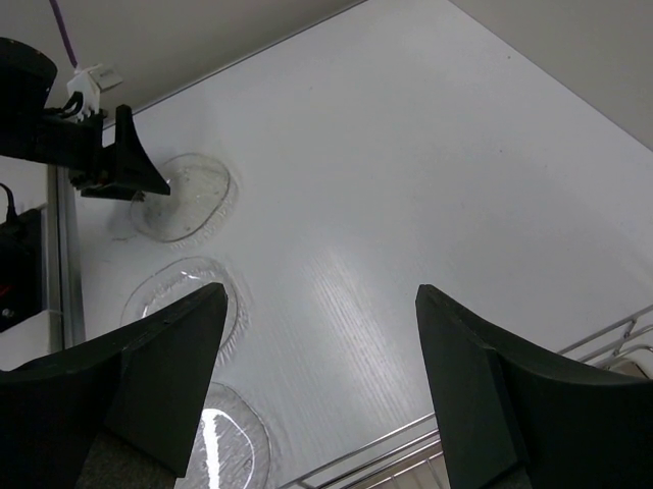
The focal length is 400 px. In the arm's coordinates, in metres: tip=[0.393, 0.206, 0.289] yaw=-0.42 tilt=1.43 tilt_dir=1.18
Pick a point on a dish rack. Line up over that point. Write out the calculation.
Dish rack: pixel (404, 458)
Spot straight below the gripper: (386, 410)
Error right in the image ~ 0.014 m
Error up in the image ~ -0.041 m
Image right, in the arm's axes = (cos(yaw), sin(yaw)) = (cos(-0.42), sin(-0.42)) = (0.913, -0.408)
Image up, in the arm's axes = (-sin(yaw), cos(yaw)) = (0.408, 0.913)
Move = error right * image right + error up * image up = 0.014 * (0.913, -0.408) + (-0.041) * (0.408, 0.913) = (-0.004, -0.043) m
Target = tip + move = (0.393, 0.206) + (-0.004, -0.043) = (0.389, 0.163) m
Length of the move = sqrt((-0.004)**2 + (-0.043)**2) = 0.043 m
Lined up to begin with (within 0.02 m)? 0.043 >= 0.02, so no
